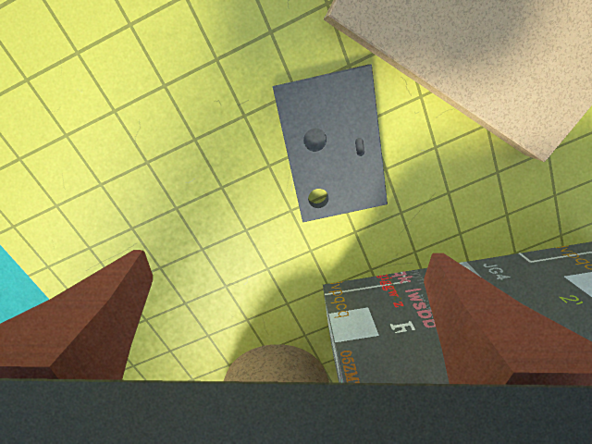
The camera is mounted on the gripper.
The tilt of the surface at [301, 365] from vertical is 7 degrees.
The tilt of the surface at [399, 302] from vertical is 0 degrees.
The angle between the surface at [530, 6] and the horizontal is 0 degrees.
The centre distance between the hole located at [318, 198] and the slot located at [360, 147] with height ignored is 1.4 inches.
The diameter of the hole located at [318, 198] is 0.5 inches.
